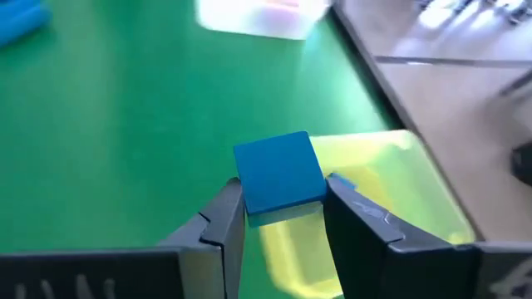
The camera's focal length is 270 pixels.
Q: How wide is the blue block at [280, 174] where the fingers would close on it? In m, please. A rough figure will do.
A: 0.03 m
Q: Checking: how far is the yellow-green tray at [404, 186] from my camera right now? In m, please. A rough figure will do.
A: 0.30 m
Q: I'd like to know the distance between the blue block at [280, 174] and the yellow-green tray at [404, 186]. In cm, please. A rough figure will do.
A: 26 cm
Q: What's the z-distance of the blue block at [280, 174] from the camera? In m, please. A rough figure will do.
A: 0.10 m
